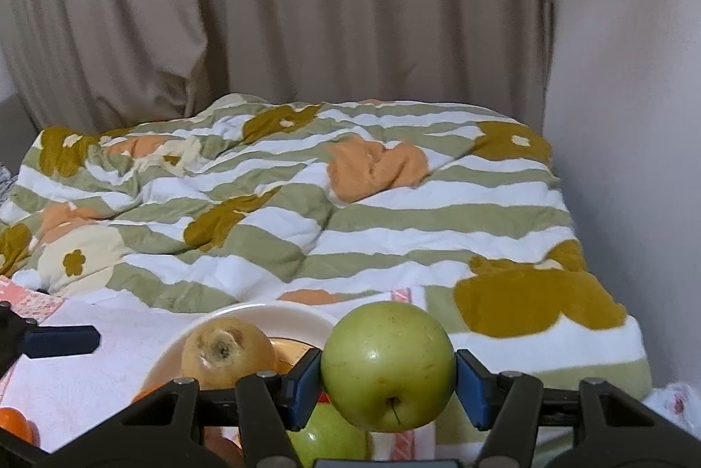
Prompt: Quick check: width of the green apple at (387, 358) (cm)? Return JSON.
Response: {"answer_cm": 5}

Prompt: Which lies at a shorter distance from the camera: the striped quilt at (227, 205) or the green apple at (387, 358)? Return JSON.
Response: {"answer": "green apple"}

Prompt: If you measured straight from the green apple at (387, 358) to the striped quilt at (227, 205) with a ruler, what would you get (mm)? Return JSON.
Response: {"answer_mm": 718}

